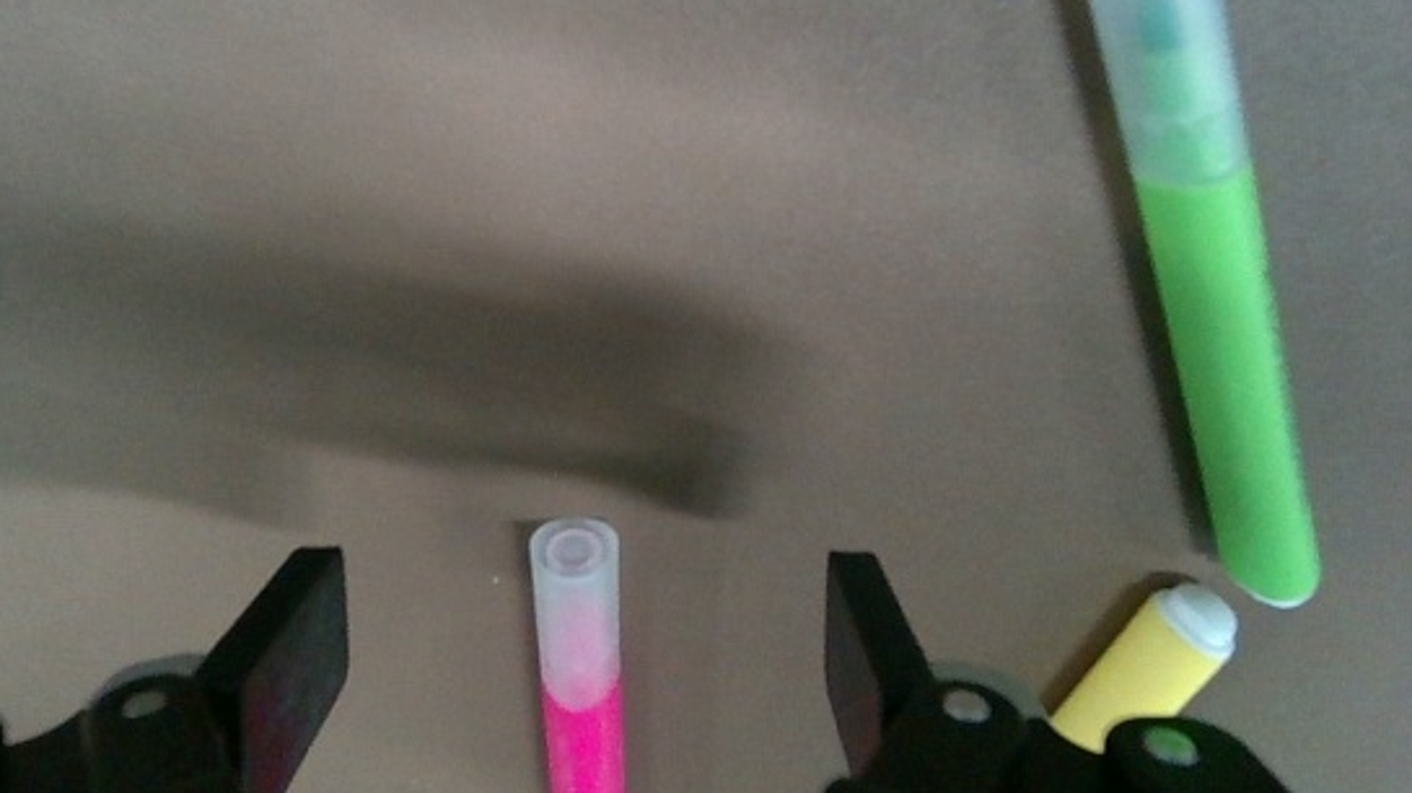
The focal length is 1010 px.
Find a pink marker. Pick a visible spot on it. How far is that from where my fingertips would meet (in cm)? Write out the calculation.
Where the fingertips would meet: at (584, 629), depth ≈ 16.4 cm
Pink marker: at (573, 550), depth ≈ 17.8 cm
Ahead = object depth - fingertip depth = 17.8 - 16.4 = 1.4 cm
Right of the fingertips ≈ -0.3 cm
Down from the fingertips ≈ -0.9 cm
Distance = √(ahead² + right² + down²) = √(1.4² + (-0.3)² + (-0.9)²) = 1.7 cm
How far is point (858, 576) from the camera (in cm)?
14.4
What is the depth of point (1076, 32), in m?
0.14
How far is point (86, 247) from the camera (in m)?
0.15
